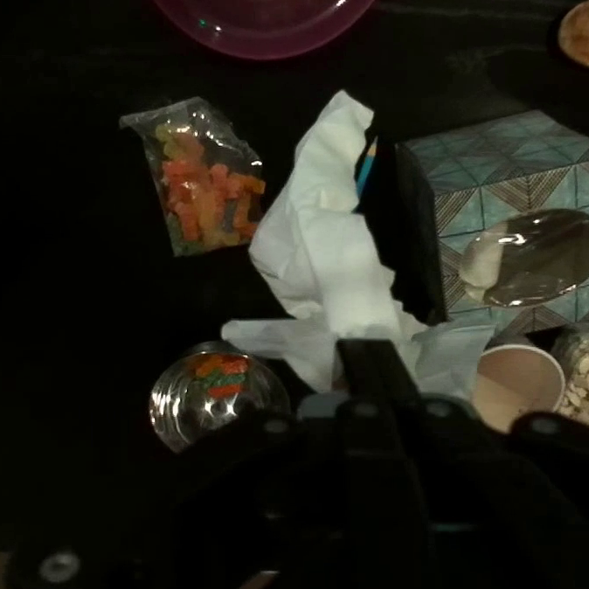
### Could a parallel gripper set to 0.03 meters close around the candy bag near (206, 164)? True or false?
false

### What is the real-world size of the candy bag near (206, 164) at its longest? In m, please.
around 0.118 meters

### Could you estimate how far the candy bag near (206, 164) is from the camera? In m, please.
around 0.491 meters

